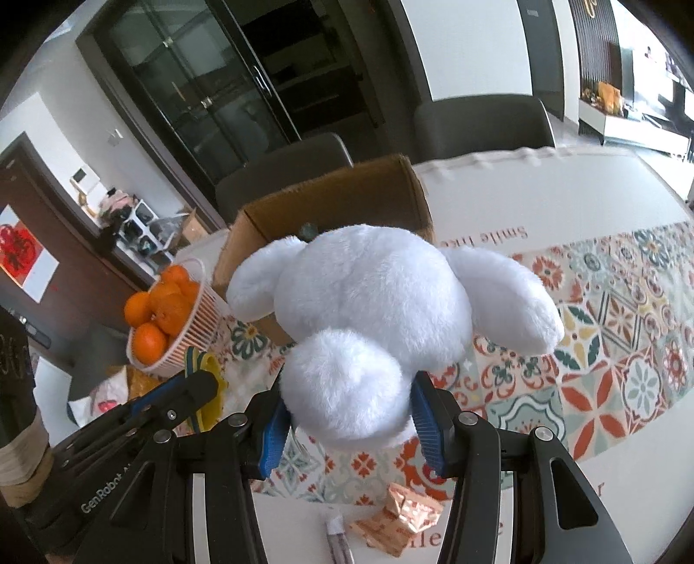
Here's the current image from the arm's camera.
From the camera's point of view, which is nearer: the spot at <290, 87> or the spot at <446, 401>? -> The spot at <446, 401>.
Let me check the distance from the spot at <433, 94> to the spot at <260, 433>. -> 55.8 inches.
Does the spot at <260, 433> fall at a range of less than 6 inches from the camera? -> Yes.
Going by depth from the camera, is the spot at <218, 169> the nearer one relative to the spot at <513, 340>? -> No.
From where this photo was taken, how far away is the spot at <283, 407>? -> 3.6 inches.
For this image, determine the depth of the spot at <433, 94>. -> 37.8 inches.
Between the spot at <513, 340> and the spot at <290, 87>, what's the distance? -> 129.6 inches.
